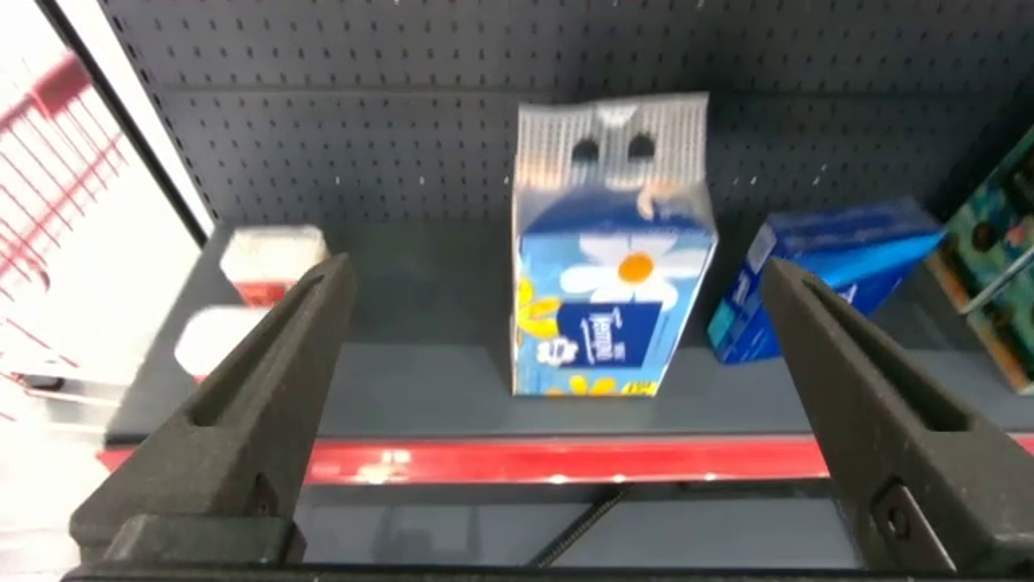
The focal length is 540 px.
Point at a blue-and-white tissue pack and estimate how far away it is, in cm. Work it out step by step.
Position in the image: (614, 275)
Edge pixels: (512, 244), (716, 244)
Size in pixels = 716 - 512 = 204 px
True size ≈ 14.0 cm
Depth = focal length × true size / size in pixels = 540 × 14.0 / 204 = 37.1 cm
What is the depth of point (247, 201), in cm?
64.3
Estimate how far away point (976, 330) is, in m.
0.57
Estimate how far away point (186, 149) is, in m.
0.59
